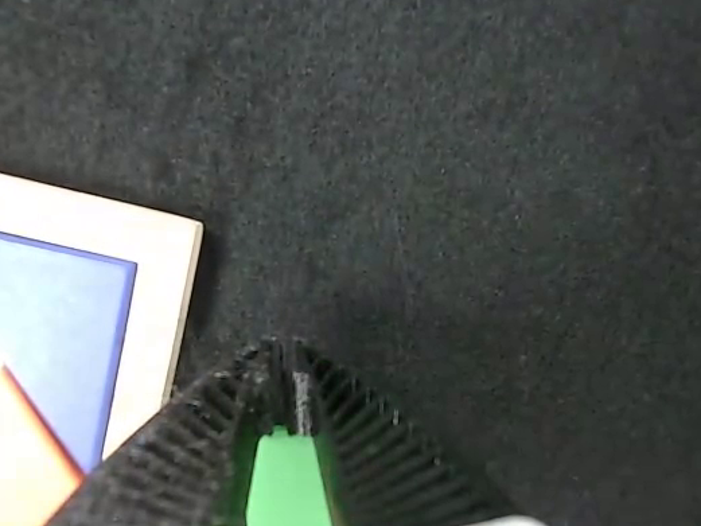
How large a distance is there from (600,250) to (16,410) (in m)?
0.130

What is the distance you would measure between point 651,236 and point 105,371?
121 millimetres

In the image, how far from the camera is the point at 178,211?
129 mm

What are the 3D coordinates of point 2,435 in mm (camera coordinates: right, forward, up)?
(-75, 129, -37)

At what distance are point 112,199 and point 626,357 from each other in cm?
11.7

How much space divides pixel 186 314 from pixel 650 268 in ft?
0.334

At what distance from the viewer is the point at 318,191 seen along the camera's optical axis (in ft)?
0.427

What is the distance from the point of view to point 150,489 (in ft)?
0.280

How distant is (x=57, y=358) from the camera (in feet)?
0.417

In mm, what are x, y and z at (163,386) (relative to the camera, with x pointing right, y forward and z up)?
(-40, 129, -26)

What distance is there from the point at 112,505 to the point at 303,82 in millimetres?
87

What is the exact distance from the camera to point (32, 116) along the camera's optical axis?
125 millimetres

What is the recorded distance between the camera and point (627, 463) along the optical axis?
0.141 m

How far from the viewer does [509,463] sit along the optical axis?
0.457 feet

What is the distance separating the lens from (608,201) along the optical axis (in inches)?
5.27

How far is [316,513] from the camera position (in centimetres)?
13.0

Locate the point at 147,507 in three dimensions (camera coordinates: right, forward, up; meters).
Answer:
(-0.028, 0.082, -0.033)

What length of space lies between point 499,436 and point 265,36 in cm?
10.0
